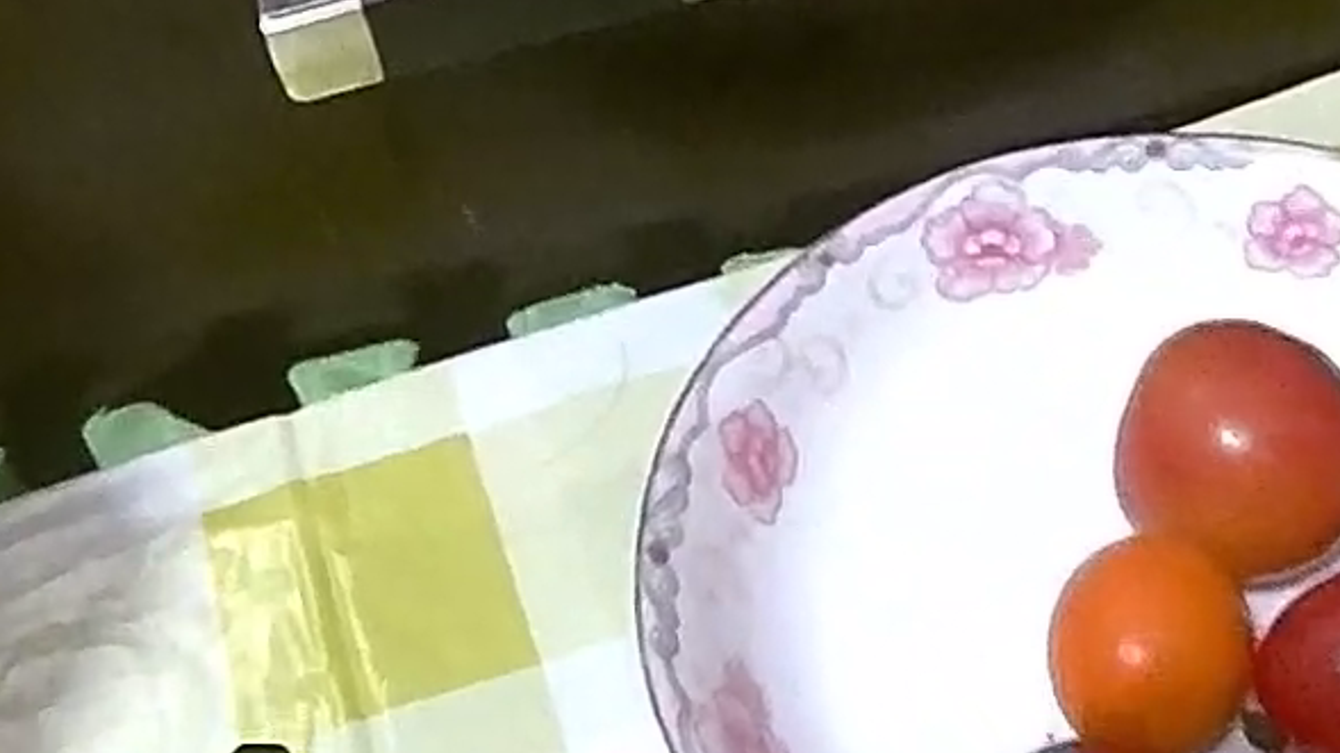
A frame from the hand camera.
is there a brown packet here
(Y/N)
N
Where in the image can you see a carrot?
Can't see any carrot
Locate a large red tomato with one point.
(1238, 447)
